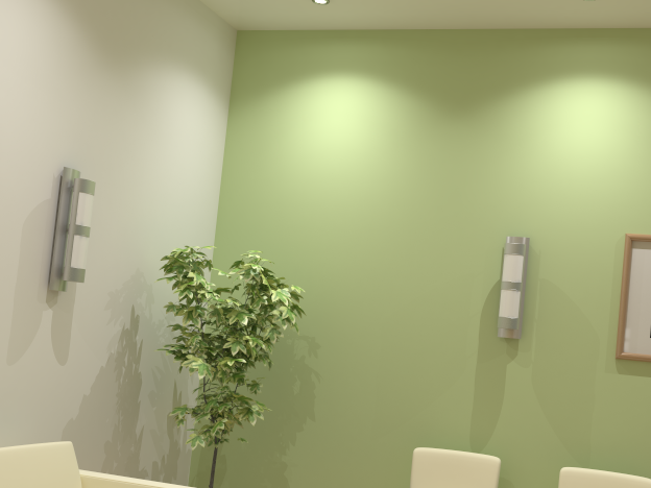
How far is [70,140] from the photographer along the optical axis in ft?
14.7

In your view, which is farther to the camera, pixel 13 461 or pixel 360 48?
pixel 360 48

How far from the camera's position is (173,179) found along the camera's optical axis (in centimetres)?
541

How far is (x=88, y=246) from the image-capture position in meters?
4.67

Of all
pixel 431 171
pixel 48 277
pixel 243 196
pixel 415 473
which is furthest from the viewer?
pixel 243 196

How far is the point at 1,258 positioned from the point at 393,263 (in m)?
2.30

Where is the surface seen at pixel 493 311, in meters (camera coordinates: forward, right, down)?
(5.27, 0.97, 0.39)

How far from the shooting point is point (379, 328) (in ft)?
18.0

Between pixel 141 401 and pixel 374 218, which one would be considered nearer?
pixel 141 401

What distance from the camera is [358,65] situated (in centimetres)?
575

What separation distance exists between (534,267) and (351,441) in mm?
1493

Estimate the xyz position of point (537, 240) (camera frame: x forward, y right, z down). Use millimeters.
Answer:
(5236, 1213, -21)

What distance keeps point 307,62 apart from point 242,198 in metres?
0.95

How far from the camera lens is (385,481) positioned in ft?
17.6

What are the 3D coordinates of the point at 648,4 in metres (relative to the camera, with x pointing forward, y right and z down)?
(4.85, 1.70, -1.26)

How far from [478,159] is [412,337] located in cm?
112

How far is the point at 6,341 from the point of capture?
4139mm

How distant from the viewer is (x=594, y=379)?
5032mm

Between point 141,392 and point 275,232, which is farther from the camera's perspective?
point 275,232

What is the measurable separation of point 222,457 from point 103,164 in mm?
2032

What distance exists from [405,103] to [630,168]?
139 centimetres

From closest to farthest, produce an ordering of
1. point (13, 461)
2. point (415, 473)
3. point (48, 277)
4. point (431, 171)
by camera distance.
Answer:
point (13, 461), point (48, 277), point (415, 473), point (431, 171)

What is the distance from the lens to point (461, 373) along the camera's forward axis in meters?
5.28
